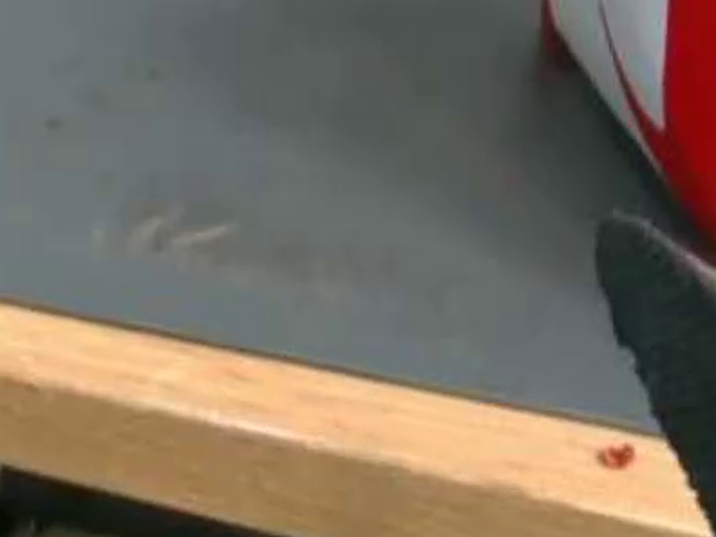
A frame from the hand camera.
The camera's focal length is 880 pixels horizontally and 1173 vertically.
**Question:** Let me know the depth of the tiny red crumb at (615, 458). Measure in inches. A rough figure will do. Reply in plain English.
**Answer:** The camera sees the tiny red crumb at (615, 458) at a depth of 9 in.

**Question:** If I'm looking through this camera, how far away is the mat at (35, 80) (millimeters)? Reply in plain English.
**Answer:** In camera coordinates, the mat at (35, 80) has a depth of 342 mm.

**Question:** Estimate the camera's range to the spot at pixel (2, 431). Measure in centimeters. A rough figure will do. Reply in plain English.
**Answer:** Seen from the camera, the spot at pixel (2, 431) lies at a depth of 22 cm.

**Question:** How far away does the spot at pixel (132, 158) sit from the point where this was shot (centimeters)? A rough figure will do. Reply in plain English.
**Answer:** Looking through the camera, the spot at pixel (132, 158) is about 30 cm away.

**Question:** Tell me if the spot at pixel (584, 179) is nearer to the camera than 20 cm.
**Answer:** no

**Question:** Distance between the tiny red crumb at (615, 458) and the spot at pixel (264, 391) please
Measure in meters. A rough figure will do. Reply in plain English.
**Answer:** As the crow flies, the tiny red crumb at (615, 458) to the spot at pixel (264, 391) is 0.09 m.

